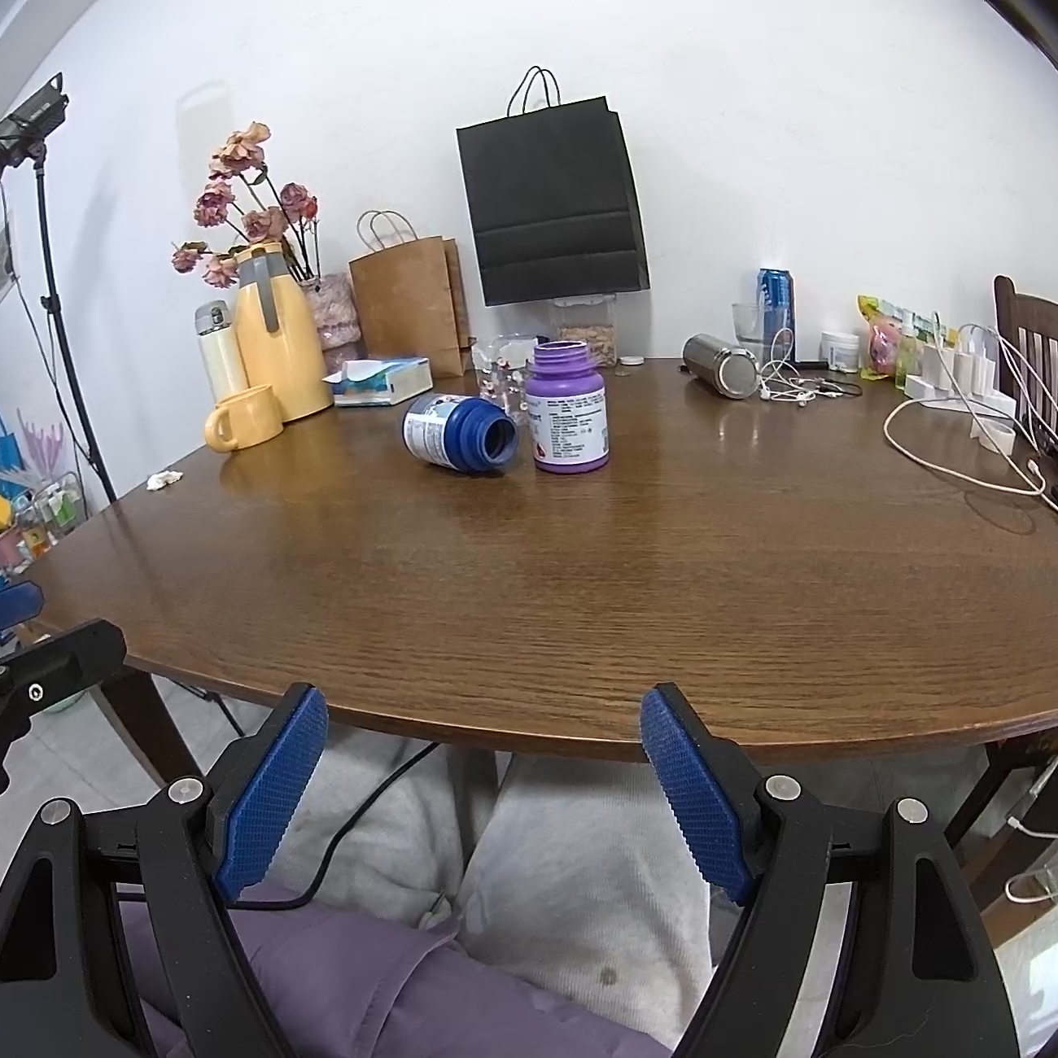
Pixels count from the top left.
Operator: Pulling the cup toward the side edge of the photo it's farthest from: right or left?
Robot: right
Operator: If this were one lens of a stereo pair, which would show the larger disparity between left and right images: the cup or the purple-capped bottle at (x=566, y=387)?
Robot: the purple-capped bottle
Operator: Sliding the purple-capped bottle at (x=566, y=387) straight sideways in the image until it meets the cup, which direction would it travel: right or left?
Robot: left
